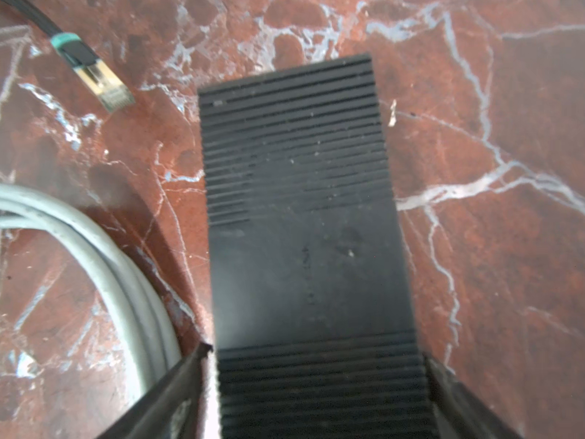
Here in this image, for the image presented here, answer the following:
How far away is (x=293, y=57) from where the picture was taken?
12.2 centimetres

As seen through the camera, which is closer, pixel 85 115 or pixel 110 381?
pixel 110 381

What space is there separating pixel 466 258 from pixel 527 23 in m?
0.10

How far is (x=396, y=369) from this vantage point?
0.07 meters

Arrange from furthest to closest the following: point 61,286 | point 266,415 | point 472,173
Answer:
1. point 61,286
2. point 472,173
3. point 266,415

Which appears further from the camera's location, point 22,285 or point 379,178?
point 22,285

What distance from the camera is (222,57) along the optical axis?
129mm

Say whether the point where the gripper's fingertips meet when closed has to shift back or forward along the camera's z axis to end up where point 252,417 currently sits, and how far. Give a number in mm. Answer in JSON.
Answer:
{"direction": "back", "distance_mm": 17}

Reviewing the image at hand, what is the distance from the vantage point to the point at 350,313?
0.08 meters

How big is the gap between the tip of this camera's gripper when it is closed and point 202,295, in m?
0.05

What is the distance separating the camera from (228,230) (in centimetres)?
8.7

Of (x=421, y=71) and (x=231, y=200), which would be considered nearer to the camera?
(x=231, y=200)

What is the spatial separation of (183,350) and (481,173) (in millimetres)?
148

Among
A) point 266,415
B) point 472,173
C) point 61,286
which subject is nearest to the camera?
point 266,415

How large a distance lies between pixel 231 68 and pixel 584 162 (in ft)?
0.53

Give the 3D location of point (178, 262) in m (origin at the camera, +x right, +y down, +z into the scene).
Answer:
(-0.052, 0.019, 0.118)

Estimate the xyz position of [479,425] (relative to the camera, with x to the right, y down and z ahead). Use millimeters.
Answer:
(46, 47, 58)

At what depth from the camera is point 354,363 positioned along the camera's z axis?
74 mm

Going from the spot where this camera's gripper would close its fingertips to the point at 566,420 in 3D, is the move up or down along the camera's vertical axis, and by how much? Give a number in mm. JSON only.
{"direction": "down", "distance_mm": 18}

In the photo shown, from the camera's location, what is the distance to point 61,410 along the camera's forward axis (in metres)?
0.12

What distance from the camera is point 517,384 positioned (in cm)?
8.8

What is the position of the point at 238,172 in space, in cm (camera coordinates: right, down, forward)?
(-1.9, -1.5, 9.0)

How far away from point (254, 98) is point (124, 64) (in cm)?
9.6

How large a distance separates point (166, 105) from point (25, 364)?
0.437ft

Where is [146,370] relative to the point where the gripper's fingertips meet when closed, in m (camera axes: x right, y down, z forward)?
(-0.059, 0.002, 0.002)

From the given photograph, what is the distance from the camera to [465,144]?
0.10 metres

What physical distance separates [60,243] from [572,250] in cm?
22.9
